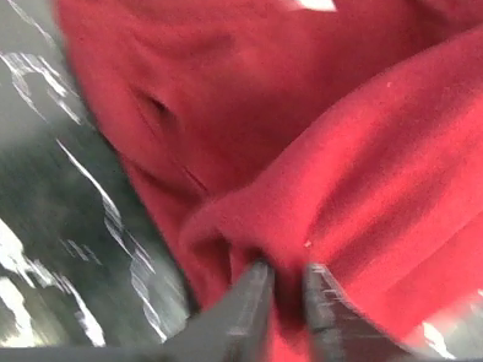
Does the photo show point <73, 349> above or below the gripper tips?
In the photo, point <73, 349> is below the gripper tips.
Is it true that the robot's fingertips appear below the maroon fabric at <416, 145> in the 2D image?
Yes.
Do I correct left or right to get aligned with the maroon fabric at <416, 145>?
Easy: right.
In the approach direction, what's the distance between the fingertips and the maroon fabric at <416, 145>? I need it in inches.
About 1.7 in along the axis.
